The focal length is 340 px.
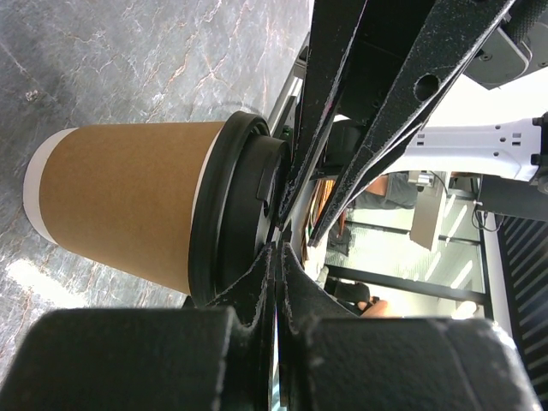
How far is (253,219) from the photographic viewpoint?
118 mm

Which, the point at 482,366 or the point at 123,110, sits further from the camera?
the point at 123,110

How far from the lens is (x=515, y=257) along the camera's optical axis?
12.319 feet

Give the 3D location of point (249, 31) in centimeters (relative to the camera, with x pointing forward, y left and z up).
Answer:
(36.1, 3.2, 19.0)

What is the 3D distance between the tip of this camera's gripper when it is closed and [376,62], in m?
0.097

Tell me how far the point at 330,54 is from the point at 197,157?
0.065 m

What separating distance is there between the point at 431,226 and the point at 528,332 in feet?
10.379

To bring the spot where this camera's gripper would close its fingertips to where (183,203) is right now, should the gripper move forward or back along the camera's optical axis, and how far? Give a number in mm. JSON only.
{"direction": "back", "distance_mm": 31}

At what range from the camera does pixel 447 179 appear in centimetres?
104.1

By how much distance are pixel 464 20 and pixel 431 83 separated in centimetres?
2.2

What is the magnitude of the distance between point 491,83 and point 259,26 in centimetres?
26.5

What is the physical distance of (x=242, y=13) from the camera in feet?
1.105

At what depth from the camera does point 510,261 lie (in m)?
3.822

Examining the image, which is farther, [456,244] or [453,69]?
[456,244]

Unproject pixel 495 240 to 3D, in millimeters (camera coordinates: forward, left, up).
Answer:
(4160, -2709, -419)

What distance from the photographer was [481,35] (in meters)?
0.109

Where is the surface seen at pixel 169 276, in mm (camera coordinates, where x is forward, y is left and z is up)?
(128, 42, -27)

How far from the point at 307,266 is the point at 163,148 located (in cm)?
73.8

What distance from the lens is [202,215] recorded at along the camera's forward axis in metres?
0.114

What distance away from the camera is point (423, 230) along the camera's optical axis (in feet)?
3.736

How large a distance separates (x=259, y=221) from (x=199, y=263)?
0.99 inches

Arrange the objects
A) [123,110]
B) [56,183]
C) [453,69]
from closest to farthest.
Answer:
[453,69] → [56,183] → [123,110]

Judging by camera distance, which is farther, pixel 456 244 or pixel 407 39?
pixel 456 244

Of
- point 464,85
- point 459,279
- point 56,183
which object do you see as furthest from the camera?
point 459,279

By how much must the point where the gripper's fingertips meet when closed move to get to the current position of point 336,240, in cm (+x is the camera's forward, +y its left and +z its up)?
(414.2, -73.2, -40.8)

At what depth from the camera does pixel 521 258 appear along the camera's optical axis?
12.016 ft

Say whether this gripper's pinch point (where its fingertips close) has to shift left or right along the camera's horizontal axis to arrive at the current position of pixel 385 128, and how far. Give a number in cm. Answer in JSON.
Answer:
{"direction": "right", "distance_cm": 4.4}
